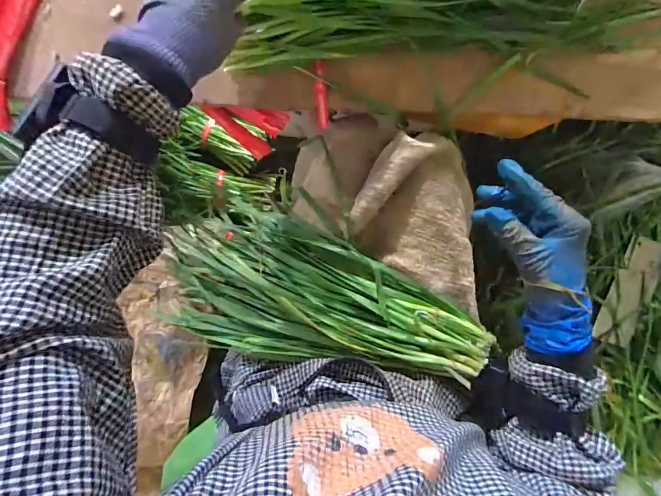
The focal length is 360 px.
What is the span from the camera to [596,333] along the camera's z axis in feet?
1.896

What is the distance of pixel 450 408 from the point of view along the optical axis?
40.9 cm

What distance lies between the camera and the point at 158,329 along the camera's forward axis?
65.7 cm

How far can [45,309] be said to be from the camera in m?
0.227

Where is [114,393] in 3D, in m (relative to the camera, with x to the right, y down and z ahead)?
(-0.158, 0.107, 0.264)

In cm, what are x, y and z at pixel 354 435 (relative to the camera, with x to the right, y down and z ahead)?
(2.0, 15.5, 29.9)

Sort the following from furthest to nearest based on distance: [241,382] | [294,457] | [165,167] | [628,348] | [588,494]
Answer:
[165,167] > [628,348] > [241,382] > [588,494] > [294,457]

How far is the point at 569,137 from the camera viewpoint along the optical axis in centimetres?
60.7

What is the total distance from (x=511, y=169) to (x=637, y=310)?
42.3 centimetres

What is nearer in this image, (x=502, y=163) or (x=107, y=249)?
(x=107, y=249)

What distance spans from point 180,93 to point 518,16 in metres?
0.343

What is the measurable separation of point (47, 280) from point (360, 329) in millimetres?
296

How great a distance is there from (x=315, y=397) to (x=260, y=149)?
1.035ft

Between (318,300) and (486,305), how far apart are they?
34.7 centimetres

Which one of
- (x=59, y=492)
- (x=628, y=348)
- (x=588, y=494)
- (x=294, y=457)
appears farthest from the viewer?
(x=628, y=348)

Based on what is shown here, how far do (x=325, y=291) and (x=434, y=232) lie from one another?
0.146m

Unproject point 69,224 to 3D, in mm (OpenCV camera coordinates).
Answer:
(-188, -17, 260)

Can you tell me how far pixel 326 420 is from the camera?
0.305m

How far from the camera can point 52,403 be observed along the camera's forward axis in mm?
206

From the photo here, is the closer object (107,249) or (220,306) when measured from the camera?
(107,249)

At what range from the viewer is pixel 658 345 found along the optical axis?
57.7 centimetres

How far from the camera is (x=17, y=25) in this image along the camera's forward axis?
1.399 feet
